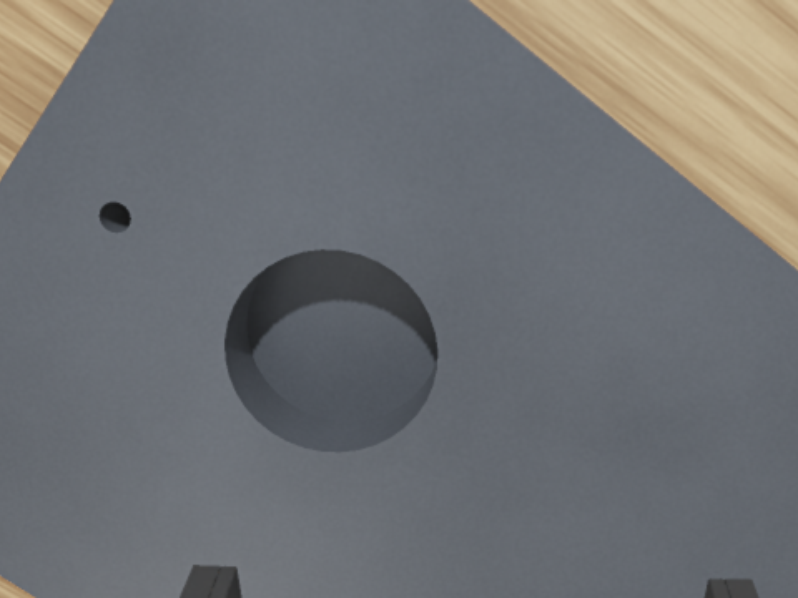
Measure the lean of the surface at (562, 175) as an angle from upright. roughly 90°
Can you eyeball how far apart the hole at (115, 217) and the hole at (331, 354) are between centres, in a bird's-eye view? roughly 4.2 cm
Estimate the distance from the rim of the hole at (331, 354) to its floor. roughly 1.4 cm
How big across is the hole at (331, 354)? roughly 3.7 cm
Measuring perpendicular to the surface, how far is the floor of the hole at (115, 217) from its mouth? roughly 0.9 cm
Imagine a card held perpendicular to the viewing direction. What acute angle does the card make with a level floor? roughly 15°
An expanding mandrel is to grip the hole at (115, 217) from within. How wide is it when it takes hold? roughly 0.5 cm
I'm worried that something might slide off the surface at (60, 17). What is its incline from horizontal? roughly 0°
